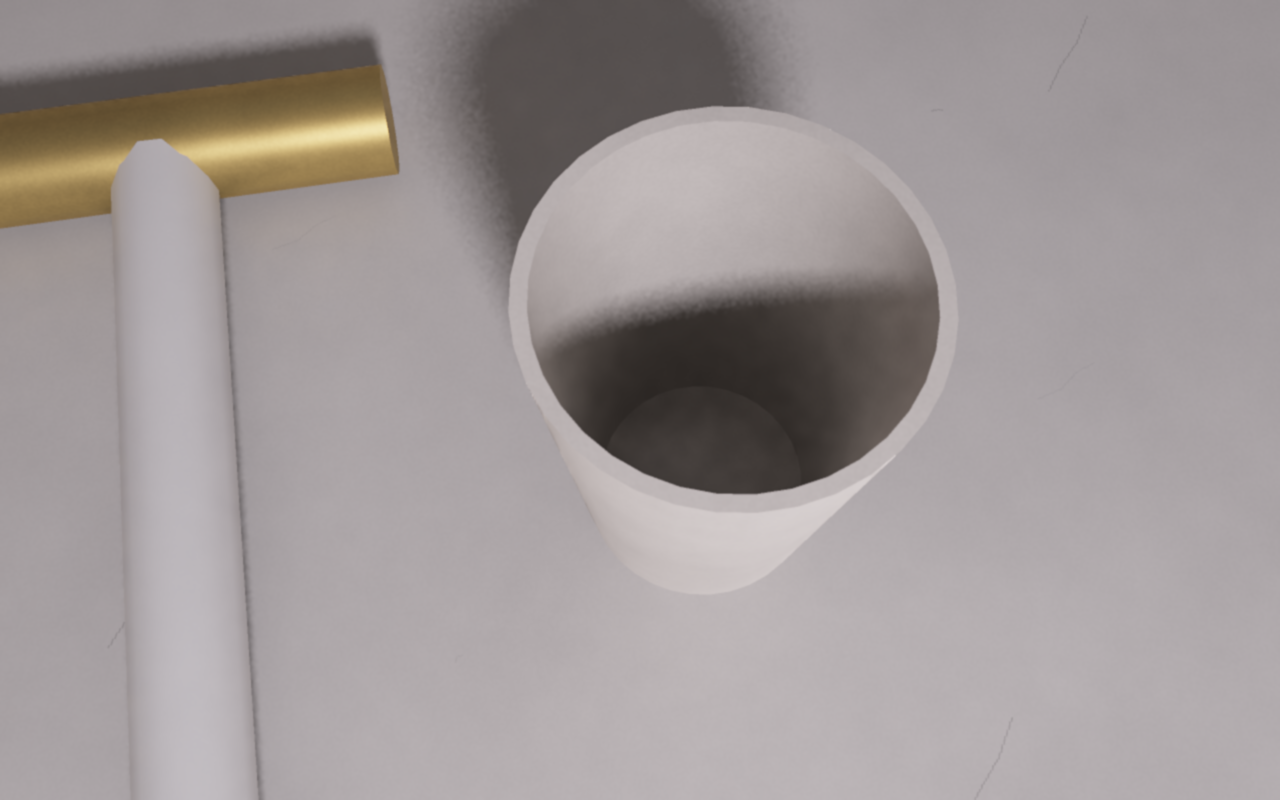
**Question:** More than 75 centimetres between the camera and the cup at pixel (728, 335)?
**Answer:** No.

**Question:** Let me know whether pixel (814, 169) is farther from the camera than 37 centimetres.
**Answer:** No.

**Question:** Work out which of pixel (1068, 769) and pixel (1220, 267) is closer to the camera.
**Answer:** Pixel (1068, 769).

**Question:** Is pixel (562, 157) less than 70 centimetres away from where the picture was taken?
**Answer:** Yes.

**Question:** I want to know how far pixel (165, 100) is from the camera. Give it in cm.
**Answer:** 32.8 centimetres.

